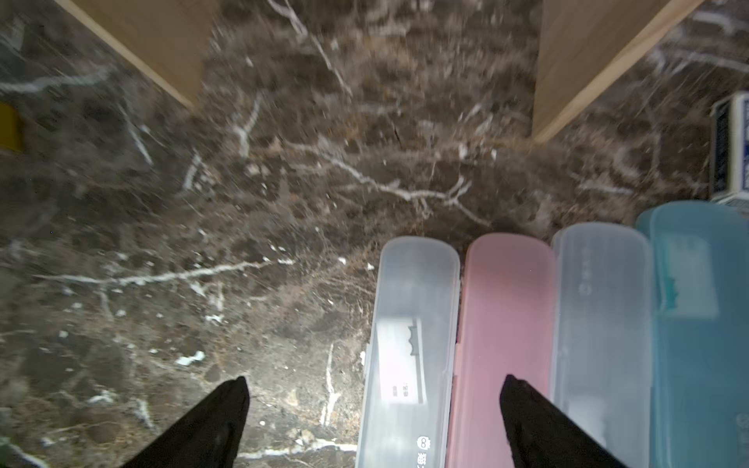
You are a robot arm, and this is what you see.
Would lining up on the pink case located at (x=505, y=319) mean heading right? Yes
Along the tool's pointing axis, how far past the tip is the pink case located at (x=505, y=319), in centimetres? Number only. 11.9
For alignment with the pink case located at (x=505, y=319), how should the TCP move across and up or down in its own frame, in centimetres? 11.9 right, 7.5 down
